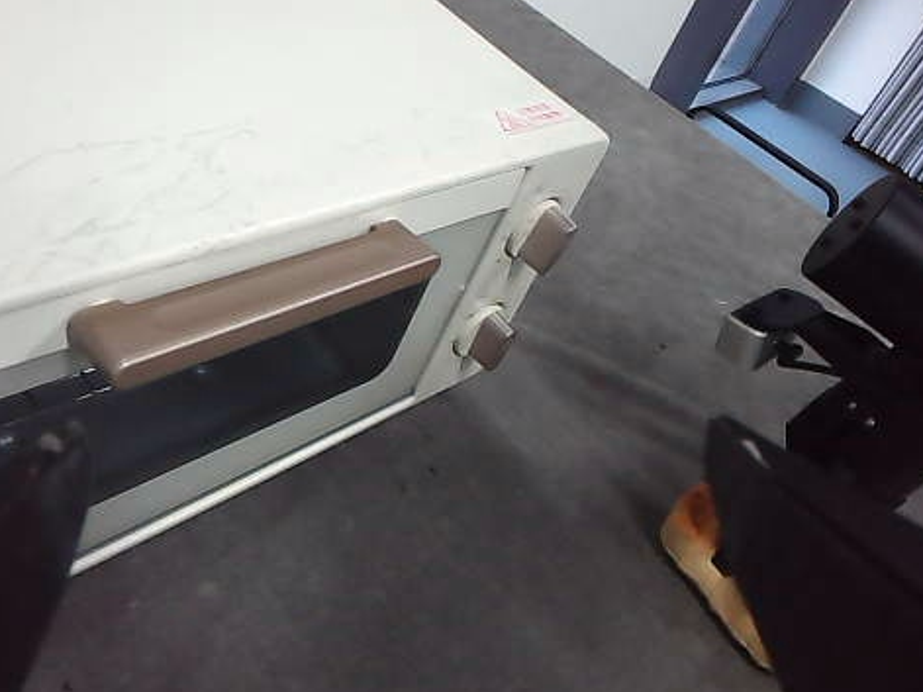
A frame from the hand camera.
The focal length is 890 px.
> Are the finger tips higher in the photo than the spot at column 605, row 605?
yes
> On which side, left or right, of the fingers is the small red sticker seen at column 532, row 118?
right
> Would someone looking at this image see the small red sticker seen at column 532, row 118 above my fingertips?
yes
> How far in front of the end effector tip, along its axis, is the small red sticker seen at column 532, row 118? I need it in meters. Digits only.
0.313
